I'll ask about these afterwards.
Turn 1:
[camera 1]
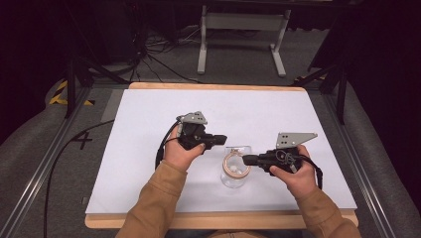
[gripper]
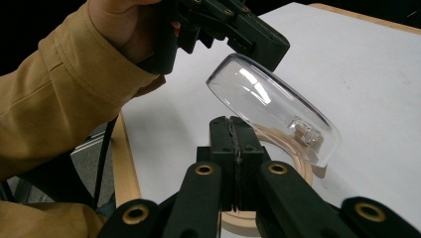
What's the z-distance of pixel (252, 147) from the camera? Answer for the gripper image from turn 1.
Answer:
~8.0 centimetres.
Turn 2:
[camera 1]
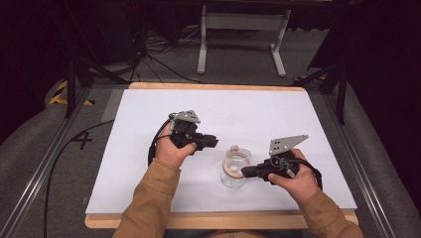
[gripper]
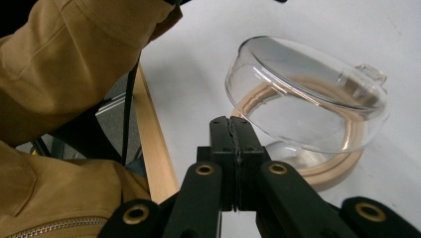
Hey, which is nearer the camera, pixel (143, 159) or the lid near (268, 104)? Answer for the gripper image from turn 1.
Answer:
The lid near (268, 104).
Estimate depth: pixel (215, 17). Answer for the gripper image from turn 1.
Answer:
~15.0 centimetres.
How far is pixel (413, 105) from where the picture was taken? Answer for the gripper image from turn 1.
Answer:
~26.5 centimetres.
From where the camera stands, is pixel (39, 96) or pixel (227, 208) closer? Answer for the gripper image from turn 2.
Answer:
Pixel (227, 208).
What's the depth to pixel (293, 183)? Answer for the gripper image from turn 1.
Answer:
~6.2 centimetres.
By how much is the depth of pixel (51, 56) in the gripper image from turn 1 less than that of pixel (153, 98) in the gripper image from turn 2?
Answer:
9.5 centimetres.
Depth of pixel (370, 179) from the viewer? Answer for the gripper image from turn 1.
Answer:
~21.4 centimetres.
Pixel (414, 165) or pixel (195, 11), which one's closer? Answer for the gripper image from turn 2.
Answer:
Pixel (414, 165).
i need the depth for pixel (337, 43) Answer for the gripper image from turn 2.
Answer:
~28.2 centimetres.
